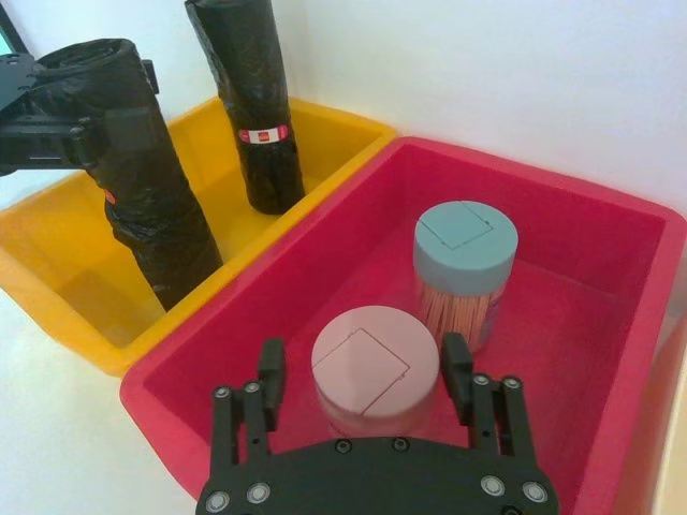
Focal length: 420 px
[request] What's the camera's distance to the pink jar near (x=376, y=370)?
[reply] 155 millimetres
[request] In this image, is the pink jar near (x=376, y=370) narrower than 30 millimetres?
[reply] no
